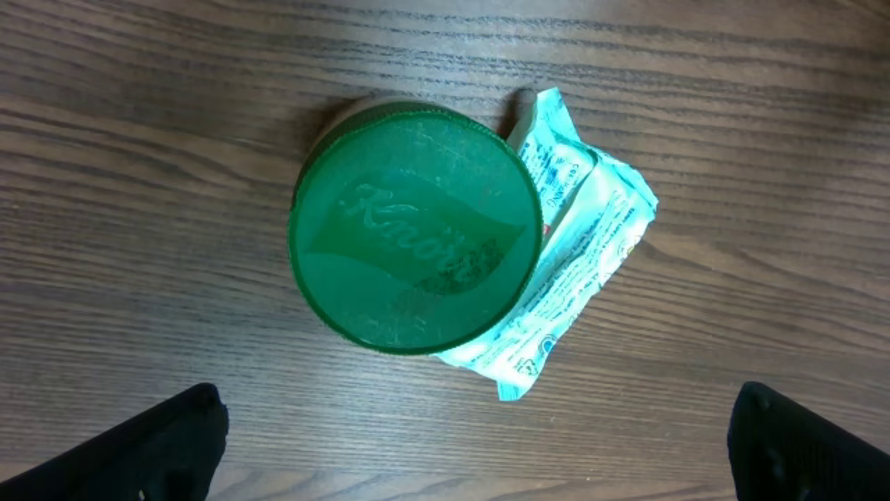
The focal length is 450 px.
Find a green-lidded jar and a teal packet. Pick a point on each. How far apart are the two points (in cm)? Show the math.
Green-lidded jar: pixel (415, 223), depth ≈ 11.3 cm
Teal packet: pixel (598, 196), depth ≈ 17.5 cm
Offset in the image plane ≈ 6.8 cm
Depth offset = 17.5 - 11.3 = 6.2 cm
Distance = sqrt(offset in the image plane^2 + depth offset^2) = sqrt(6.8^2 + 6.2^2) = 9.2 cm
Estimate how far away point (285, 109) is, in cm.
17.5
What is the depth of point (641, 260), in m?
0.232
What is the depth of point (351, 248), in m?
0.112
